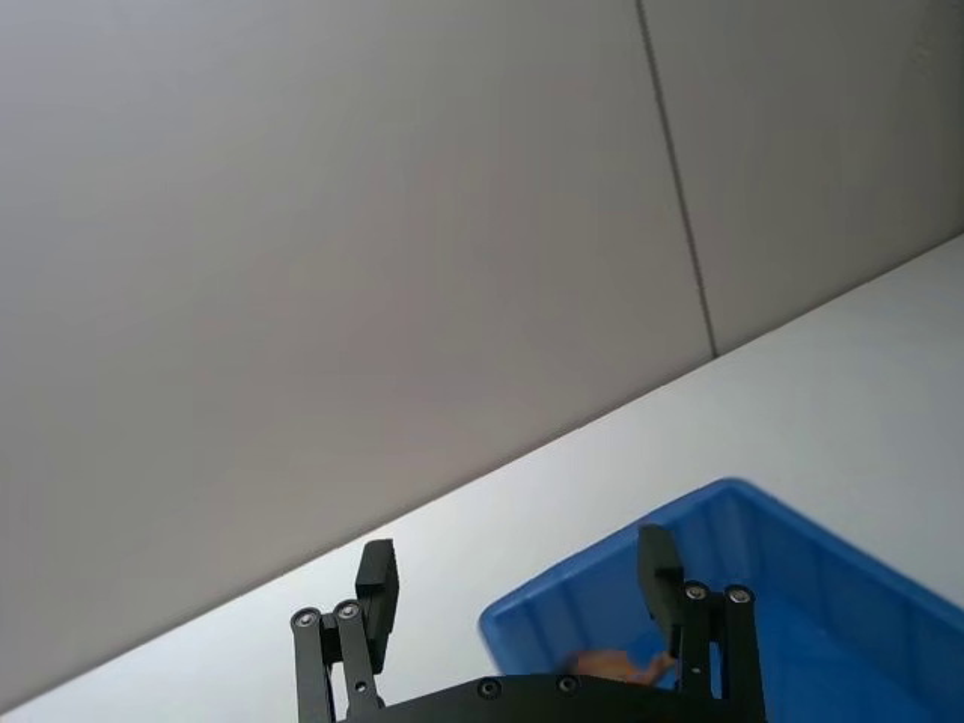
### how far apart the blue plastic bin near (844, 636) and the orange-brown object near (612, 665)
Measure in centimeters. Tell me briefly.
12.2 cm or so.

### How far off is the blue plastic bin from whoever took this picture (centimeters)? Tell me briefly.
Maybe 30.6 cm.

